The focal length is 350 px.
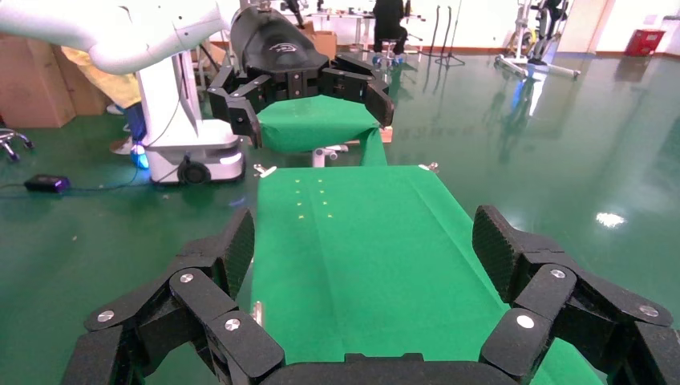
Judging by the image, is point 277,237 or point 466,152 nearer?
point 277,237

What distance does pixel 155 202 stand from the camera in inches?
71.77

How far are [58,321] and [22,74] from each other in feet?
6.889

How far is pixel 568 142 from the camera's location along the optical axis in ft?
8.710

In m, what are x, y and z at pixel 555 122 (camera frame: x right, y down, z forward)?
(1.817, -0.633, 2.963)

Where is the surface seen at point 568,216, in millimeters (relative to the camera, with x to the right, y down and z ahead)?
(1236, 112, 1894)

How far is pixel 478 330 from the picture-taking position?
0.617 m

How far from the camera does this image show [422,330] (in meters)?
0.616

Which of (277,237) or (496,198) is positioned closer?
(277,237)

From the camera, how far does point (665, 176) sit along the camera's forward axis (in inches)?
88.52

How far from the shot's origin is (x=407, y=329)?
0.618 meters

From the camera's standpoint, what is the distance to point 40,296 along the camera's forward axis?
1.316 metres

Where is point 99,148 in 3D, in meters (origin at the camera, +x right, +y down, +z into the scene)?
(-1.653, -0.325, 2.363)

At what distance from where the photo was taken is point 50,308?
1.271 metres

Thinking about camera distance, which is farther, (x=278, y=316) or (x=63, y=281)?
(x=63, y=281)

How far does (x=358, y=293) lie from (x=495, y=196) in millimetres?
1639

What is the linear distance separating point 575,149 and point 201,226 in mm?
2594

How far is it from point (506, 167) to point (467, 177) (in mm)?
328

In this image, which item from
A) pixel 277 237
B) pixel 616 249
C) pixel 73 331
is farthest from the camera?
pixel 616 249

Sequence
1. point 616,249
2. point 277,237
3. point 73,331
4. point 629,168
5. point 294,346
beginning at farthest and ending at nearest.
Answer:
point 629,168, point 616,249, point 73,331, point 277,237, point 294,346

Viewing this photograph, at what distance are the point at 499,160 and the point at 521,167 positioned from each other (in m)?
0.148

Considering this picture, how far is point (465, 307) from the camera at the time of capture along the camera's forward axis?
66.1 cm

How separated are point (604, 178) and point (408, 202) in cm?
195.9
